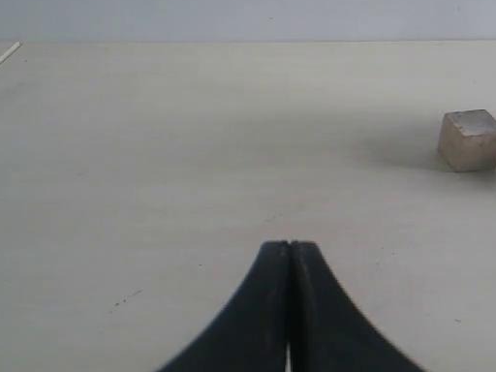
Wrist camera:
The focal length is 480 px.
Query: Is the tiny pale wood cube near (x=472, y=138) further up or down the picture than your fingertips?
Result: Up.
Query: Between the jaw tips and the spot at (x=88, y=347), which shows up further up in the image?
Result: The jaw tips.
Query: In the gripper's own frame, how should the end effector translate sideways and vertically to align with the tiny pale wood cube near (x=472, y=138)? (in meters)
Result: 0.154 meters right and 0.062 meters down.
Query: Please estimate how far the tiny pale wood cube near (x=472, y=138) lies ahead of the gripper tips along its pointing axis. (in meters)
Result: 0.285 meters forward.
